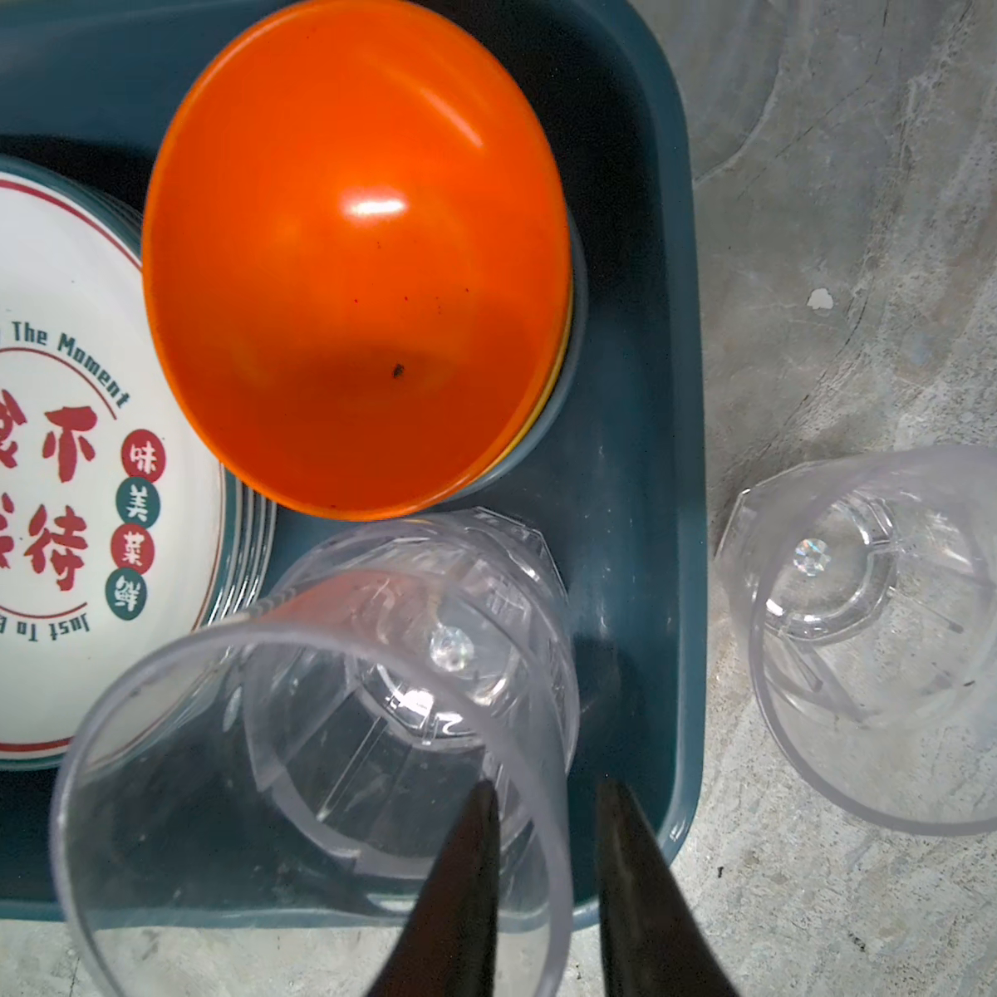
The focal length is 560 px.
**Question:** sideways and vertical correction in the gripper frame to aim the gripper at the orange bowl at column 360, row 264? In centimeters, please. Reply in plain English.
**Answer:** Go 5.1 cm left and 6.9 cm up.

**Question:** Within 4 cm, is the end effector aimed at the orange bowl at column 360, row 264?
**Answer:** no

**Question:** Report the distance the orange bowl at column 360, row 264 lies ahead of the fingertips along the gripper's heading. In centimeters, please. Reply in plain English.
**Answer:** 11.0 cm more.

